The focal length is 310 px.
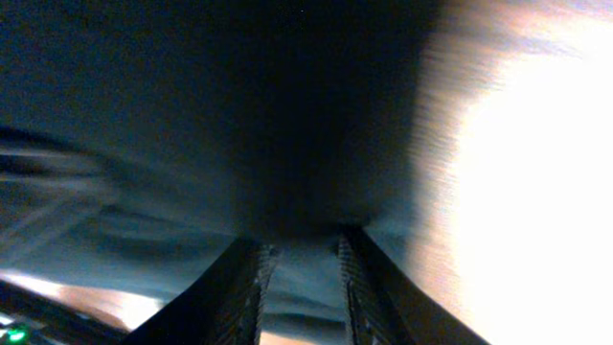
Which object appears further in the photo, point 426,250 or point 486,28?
point 426,250

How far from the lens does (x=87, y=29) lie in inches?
3.58

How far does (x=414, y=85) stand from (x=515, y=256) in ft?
0.238

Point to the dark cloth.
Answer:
(302, 264)

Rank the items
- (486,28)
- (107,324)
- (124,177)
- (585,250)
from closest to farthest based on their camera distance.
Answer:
(486,28)
(585,250)
(124,177)
(107,324)

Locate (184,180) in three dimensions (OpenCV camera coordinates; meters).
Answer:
(-0.048, 0.004, 0.124)

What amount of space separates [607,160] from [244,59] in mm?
99

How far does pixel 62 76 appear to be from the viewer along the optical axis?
0.104 metres

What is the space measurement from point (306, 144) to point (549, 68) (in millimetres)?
65

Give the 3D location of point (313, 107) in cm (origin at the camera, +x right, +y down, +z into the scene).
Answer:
(0.3, -1.9, 9.2)

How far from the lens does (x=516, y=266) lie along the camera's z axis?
109 mm

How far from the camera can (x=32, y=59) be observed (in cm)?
10.2

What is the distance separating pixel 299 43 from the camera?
0.081 meters

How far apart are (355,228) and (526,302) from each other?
0.072 m

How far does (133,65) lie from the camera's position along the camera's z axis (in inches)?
3.79

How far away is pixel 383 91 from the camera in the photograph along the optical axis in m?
0.084

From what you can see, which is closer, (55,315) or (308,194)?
(308,194)

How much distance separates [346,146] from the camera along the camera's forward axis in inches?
3.81
